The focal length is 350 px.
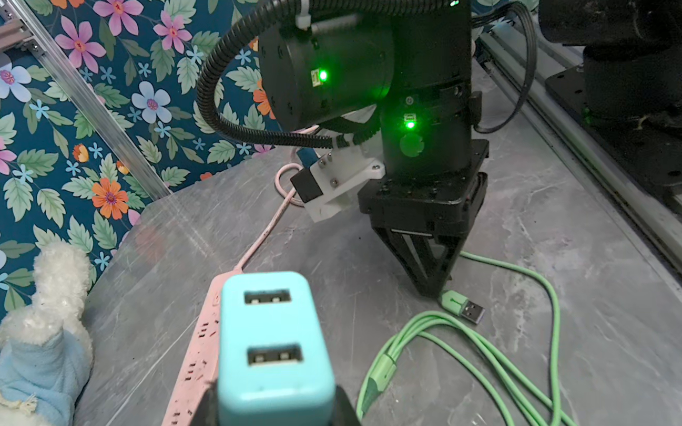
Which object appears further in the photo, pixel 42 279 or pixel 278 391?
pixel 42 279

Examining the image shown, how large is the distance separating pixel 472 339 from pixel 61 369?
408mm

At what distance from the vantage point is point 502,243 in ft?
1.082

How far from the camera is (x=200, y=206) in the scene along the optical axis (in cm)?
64.8

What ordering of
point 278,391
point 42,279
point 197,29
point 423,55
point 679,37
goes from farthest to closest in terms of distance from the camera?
point 197,29 → point 42,279 → point 679,37 → point 423,55 → point 278,391

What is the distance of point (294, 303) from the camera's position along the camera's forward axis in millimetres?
93

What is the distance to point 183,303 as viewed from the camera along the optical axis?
450 mm

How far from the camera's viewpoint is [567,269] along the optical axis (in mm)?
293

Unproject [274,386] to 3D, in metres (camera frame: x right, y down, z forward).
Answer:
(-0.015, 0.035, 0.074)

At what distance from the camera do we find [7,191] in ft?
1.603

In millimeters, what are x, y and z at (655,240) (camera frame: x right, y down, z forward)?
(213, 17, 286)

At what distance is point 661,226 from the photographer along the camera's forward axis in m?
0.286

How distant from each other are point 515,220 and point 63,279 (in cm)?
51.9

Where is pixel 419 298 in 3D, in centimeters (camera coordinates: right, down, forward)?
(6.4, 6.9, 32.2)

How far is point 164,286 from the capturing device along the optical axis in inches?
19.67

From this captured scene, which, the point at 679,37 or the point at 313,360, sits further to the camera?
the point at 679,37

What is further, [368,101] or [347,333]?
[347,333]

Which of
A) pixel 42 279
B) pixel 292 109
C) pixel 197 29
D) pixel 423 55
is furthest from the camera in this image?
pixel 197 29

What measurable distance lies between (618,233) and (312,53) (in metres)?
0.265

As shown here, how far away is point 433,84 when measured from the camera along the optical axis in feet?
0.688

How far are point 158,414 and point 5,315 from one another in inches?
13.28

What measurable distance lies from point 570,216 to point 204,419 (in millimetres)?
330

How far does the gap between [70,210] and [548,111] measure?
0.749 meters
